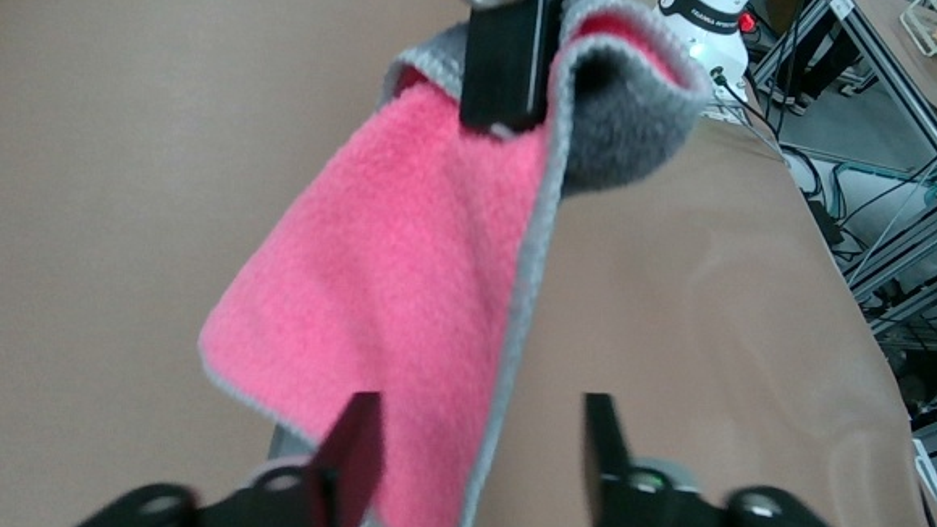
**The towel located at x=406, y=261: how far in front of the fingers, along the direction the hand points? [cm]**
It's 2.1 centimetres.

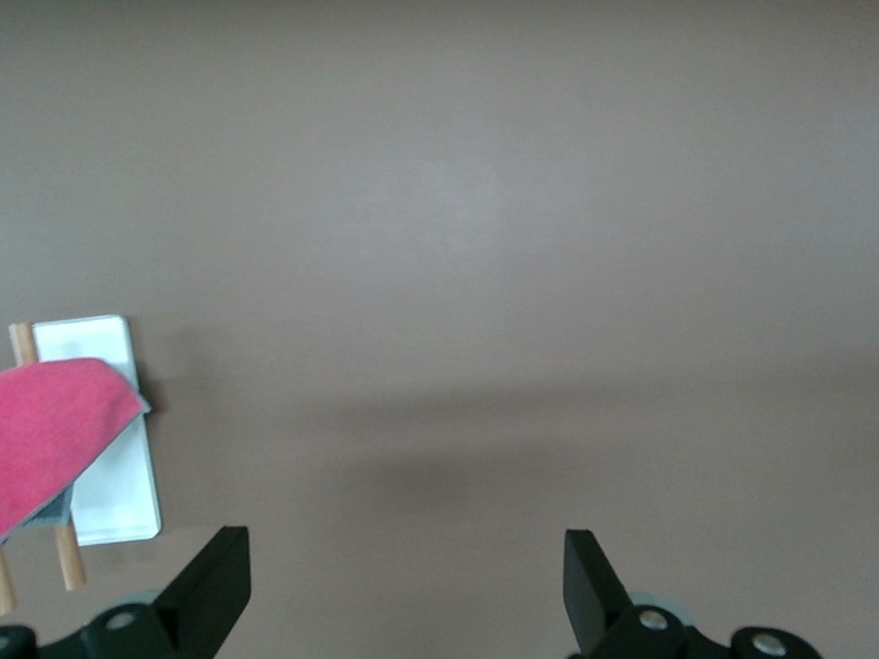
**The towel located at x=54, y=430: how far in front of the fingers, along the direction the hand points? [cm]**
It's 29.0 centimetres.

